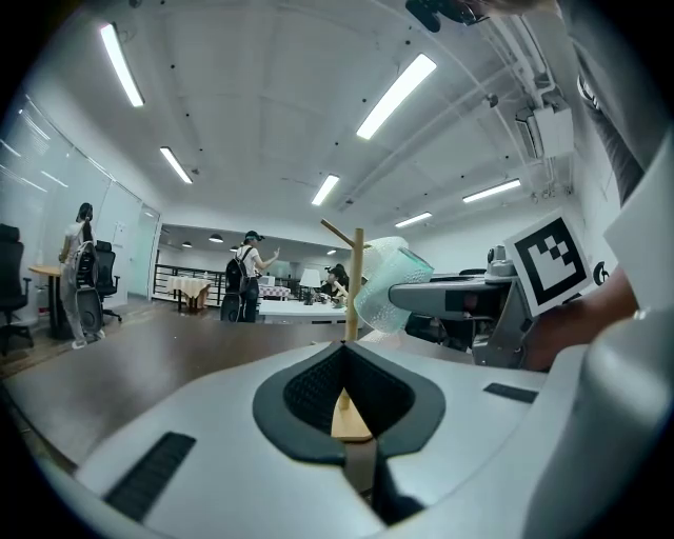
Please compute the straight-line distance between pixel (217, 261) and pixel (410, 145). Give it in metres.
6.5
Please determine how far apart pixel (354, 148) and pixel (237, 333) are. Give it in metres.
3.5
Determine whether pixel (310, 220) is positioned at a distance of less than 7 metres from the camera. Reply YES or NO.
YES
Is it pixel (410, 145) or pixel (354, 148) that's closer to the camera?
pixel (410, 145)
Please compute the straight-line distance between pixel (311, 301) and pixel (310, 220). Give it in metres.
3.8
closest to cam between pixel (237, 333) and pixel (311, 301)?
pixel (237, 333)
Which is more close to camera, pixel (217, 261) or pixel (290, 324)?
pixel (290, 324)
